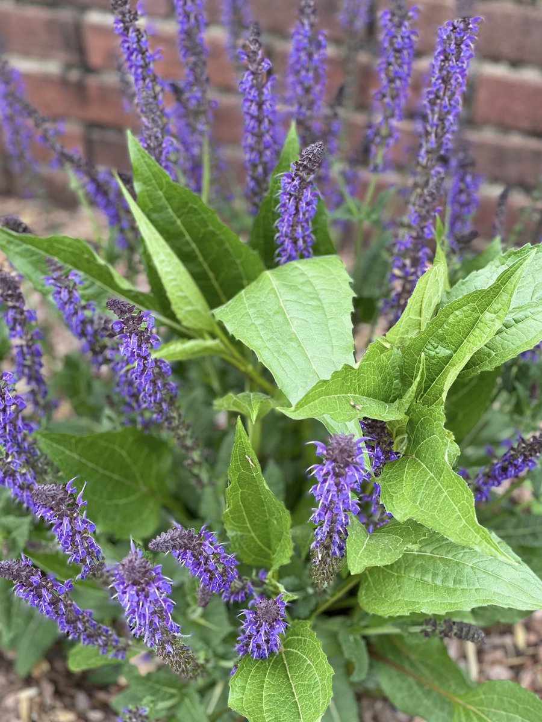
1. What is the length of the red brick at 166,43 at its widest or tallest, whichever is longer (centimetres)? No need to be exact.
16
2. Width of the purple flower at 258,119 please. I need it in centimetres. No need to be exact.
2
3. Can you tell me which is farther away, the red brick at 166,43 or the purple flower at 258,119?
red brick
